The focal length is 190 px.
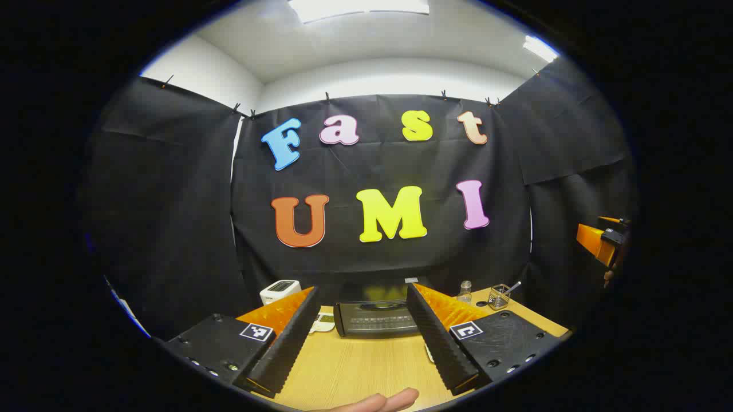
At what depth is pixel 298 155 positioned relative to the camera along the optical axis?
920 millimetres

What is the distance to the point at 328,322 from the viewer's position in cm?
58.3

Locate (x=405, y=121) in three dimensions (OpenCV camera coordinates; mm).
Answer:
(243, -587, 948)

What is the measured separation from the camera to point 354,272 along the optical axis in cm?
83.9

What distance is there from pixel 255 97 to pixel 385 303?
6.449ft

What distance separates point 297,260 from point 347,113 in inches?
38.40

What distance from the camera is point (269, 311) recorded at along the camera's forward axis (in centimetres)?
9.1

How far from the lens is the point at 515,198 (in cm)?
80.9

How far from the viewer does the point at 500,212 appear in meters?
0.823

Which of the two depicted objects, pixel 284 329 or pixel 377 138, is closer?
pixel 284 329

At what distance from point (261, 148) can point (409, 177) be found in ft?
2.901

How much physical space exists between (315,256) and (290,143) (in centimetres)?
71.7

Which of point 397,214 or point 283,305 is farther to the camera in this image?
point 397,214

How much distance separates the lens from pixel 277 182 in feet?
2.966

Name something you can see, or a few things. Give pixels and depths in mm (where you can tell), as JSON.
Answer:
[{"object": "electric oven", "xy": [375, 317], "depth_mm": 485}, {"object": "white toaster-like appliance", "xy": [279, 290], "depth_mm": 615}, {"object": "wooden table", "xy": [355, 366]}]

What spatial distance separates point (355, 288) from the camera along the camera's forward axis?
2.705 feet

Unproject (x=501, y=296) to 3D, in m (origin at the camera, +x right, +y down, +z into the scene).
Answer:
(0.528, 0.380, 0.474)
